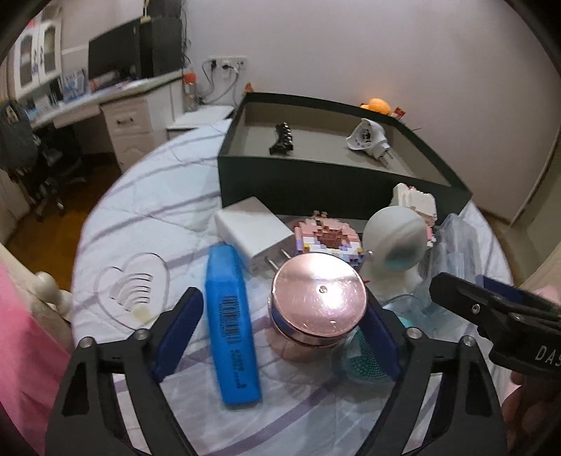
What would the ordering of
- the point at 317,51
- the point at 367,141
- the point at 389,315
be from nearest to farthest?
the point at 389,315 < the point at 367,141 < the point at 317,51

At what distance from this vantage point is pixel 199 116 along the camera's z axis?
1082 millimetres

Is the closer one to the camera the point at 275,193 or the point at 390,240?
the point at 390,240

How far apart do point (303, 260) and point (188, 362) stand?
89 millimetres

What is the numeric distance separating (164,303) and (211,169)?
159mm

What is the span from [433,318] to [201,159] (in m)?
0.27

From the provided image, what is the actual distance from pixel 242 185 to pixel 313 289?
0.346 ft

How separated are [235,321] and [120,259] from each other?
0.11 meters

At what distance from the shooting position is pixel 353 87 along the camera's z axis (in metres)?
1.07

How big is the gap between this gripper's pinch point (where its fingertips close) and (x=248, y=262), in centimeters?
2.4

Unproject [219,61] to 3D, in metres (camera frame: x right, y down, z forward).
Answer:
(-0.342, -1.039, 0.994)

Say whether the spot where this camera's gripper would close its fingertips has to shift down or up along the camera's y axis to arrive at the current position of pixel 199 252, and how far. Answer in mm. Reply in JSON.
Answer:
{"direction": "up", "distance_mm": 19}

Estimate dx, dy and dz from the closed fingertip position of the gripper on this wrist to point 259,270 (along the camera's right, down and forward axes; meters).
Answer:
(-0.010, -0.007, 0.019)

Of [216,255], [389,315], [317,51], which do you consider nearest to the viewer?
[389,315]

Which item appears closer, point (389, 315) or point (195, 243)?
point (389, 315)

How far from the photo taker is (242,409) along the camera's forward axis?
0.282 feet

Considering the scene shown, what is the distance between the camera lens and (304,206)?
0.18m

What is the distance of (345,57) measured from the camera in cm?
93.1

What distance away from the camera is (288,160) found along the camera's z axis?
0.15m

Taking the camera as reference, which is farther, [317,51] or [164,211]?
[317,51]

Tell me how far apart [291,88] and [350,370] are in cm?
141.1

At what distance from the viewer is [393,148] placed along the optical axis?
337 millimetres

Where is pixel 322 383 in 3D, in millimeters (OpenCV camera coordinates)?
(27, 88, 100)

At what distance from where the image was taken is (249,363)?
0.319 ft

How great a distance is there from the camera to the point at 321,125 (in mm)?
340

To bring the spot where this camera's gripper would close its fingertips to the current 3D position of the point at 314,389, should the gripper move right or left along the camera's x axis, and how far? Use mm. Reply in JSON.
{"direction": "right", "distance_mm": 23}

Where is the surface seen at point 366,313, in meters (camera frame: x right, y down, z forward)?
(0.043, 0.039, 0.090)
